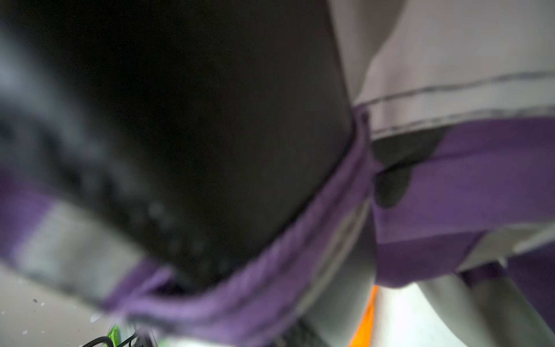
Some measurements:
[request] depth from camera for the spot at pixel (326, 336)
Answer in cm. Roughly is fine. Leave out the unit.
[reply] 6
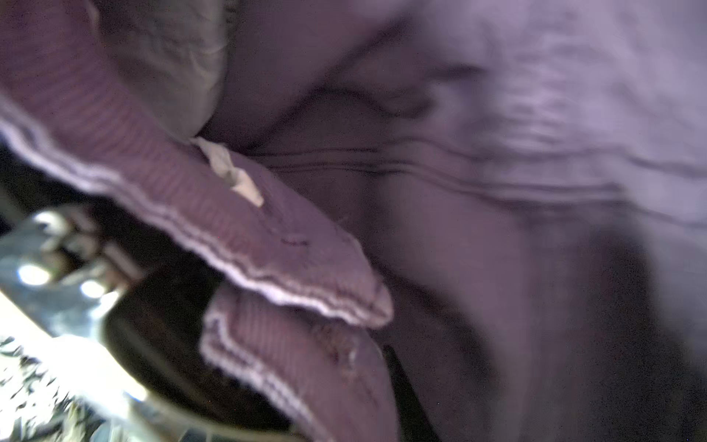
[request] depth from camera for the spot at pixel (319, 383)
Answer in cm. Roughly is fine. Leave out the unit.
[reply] 5
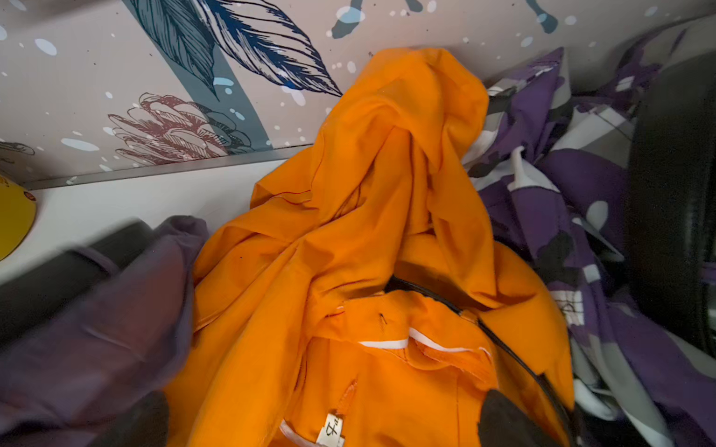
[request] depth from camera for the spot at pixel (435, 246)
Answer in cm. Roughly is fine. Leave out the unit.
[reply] 32
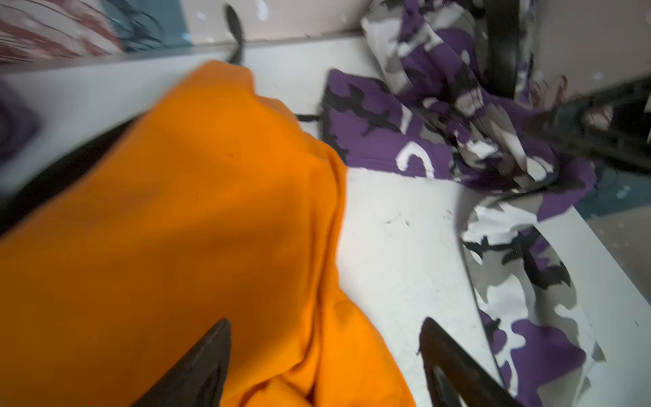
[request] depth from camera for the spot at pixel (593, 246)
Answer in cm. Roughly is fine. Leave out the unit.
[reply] 40
